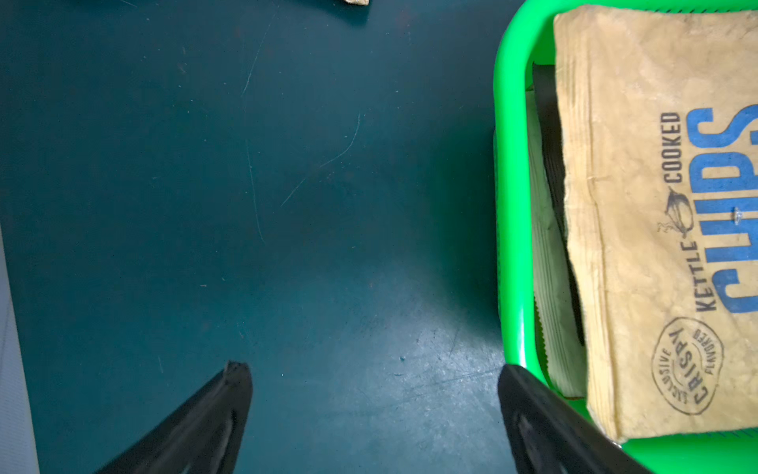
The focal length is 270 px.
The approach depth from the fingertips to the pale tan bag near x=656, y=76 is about one hundred millimetres.
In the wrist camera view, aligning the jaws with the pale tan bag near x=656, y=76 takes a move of one hundred fifty-two millimetres right and ninety-three millimetres up.
